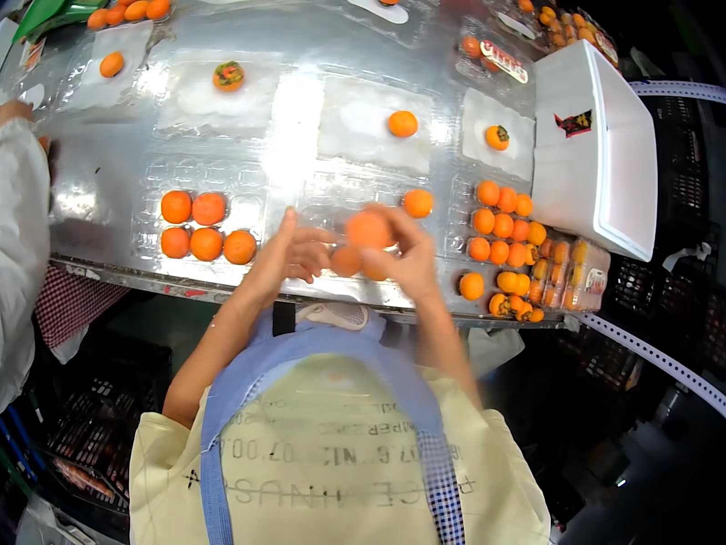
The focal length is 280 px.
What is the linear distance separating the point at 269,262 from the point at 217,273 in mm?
180

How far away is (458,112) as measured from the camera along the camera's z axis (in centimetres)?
45.1

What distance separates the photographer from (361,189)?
1.445 feet

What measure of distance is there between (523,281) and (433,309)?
35.4 cm

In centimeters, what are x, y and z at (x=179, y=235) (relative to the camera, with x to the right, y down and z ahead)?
(-26.8, -5.4, 34.5)

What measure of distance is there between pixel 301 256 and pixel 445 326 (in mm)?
205

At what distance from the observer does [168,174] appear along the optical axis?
335mm

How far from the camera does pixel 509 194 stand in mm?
483

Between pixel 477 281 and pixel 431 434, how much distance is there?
0.373 meters

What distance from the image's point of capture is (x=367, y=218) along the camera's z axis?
29.1cm

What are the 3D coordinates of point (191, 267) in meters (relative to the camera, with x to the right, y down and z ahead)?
(-0.274, -0.008, 0.389)

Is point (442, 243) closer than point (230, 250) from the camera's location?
No

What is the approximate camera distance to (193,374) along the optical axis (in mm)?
277

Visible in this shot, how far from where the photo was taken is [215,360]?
28.4cm

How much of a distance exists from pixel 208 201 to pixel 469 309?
0.518 meters

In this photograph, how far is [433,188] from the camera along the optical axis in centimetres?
47.8

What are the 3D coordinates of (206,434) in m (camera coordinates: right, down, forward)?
(-0.123, 0.132, 0.172)

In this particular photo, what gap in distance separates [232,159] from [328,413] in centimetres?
37.3

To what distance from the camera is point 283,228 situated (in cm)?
29.4
